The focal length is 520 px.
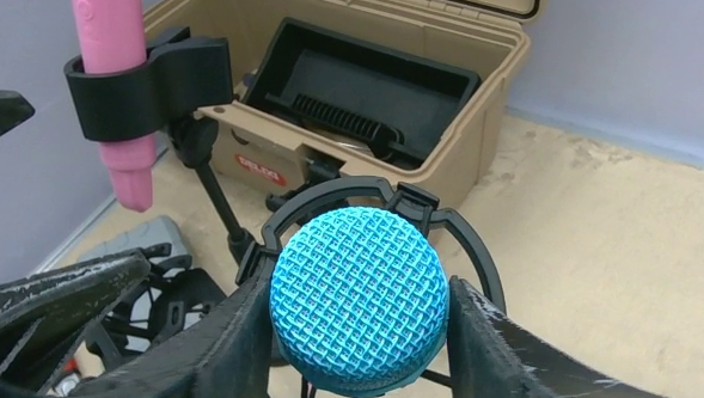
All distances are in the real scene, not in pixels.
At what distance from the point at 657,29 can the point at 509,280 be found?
0.31m

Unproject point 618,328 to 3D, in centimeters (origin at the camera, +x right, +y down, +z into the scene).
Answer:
(26.2, 12.7, 49.5)

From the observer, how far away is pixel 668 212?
571mm

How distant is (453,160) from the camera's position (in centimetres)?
49.9

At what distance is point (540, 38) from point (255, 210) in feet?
1.34

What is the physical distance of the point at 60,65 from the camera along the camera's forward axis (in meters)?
0.65

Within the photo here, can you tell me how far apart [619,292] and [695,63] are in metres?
0.26

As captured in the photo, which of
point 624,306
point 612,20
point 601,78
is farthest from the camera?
point 601,78

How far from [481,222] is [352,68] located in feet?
0.84

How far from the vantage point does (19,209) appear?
65.4 cm

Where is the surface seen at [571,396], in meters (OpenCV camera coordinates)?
(0.029, 0.026, 0.066)

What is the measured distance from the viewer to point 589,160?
0.64 meters

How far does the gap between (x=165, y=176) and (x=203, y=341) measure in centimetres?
67.2

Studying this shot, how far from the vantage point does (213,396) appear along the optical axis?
8.0 cm

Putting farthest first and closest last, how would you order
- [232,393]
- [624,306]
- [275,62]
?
1. [275,62]
2. [624,306]
3. [232,393]

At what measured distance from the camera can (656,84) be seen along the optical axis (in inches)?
23.33

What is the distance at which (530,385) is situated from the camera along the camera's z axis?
0.07 m

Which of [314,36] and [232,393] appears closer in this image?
[232,393]

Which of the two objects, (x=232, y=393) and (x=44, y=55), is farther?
(x=44, y=55)

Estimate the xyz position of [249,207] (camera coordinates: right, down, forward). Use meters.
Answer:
(-0.130, 0.011, 0.663)

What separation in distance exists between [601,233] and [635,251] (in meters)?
0.04

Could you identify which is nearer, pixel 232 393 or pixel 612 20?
pixel 232 393

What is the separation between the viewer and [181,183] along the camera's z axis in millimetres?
709
